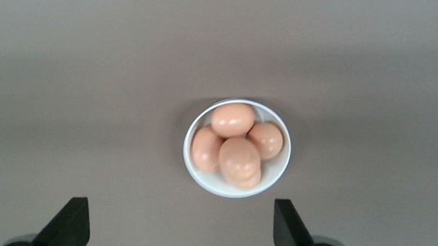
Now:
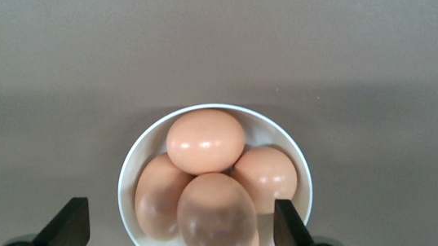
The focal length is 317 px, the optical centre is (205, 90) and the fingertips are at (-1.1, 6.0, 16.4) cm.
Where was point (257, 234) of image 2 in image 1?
[260, 169]
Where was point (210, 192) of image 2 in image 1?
[236, 146]
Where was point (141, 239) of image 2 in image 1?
[196, 171]
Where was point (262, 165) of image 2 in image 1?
[263, 133]
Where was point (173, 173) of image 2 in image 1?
[214, 137]
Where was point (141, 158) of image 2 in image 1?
[194, 128]
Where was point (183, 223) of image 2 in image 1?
[222, 161]
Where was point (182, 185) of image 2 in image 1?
[220, 143]
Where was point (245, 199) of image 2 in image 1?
[254, 150]
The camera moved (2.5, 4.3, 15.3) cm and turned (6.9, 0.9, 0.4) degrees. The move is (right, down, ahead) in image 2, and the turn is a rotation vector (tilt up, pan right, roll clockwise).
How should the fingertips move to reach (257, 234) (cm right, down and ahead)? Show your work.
In image 1: (260, 169)
Lens distortion: small
Without the rotation = (260, 169) rotated by (-6.9, -0.9, -0.4) degrees = (258, 210)
Shift in y = 210 - 234 = -24 px
Pixels from centre = 210 - 90 = 120 px
Depth = (focal length × move down - pixels from centre × move ahead) / shift = (317 × 4.3 - 120 × 15.3) / (-24) = (1363.1 - 1836) / (-24) = -472.9 / (-24) = 19.7 cm
Right of the camera = (x - centre x) × depth / focal length = (257 - 205) × 19.7 / 317 = 3.2 cm
Down from the camera = (y - centre y) × depth / focal length = (234 - 90) × 19.7 / 317 = 8.9 cm
From the fingertips = (right, down, depth) - fingertips = (3.2, 8.9, 19.7) - (-1.1, 6.0, 16.4) = (4.3, 2.9, 3.3) cm
Between the fingers? no
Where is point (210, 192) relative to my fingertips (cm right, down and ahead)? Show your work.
In image 1: (236, 146)
Lens distortion: small
Without the rotation = (236, 146) rotated by (-6.9, -0.9, -0.4) degrees = (232, 186)
Shift in x = 232 - 210 = 22 px
Pixels from centre = 232 - 205 = 27 px
Depth = (focal length × move right - pixels from centre × move ahead) / shift = (317 × 2.5 - 27 × 15.3) / 22 = (792.5 - 413.1) / 22 = 379.4 / 22 = 17.2 cm
Right of the camera = (x - centre x) × depth / focal length = (210 - 205) × 17.2 / 317 = 0.3 cm
Down from the camera = (y - centre y) × depth / focal length = (192 - 90) × 17.2 / 317 = 5.5 cm
From the fingertips = (right, down, depth) - fingertips = (0.3, 5.5, 17.2) - (-1.1, 6.0, 16.4) = (1.4, -0.5, 0.8) cm
Between the fingers? maybe
